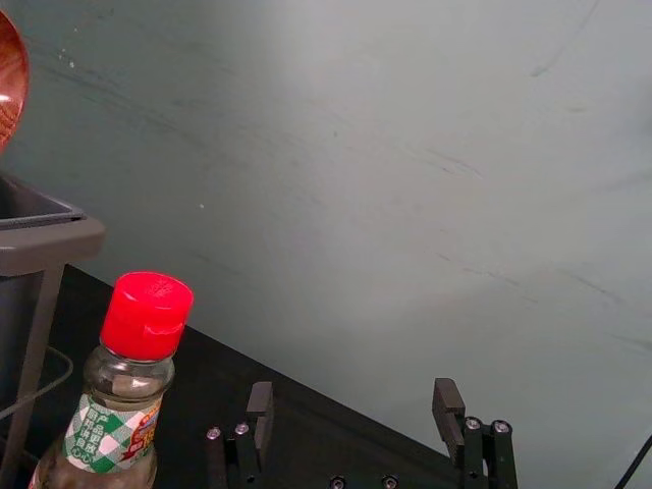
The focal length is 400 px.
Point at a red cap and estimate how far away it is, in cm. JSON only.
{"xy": [150, 305], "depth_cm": 14.8}
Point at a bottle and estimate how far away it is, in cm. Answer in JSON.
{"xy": [105, 450], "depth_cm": 15.7}
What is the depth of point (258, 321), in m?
0.75
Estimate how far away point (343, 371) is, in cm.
73.4
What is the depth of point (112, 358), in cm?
15.6
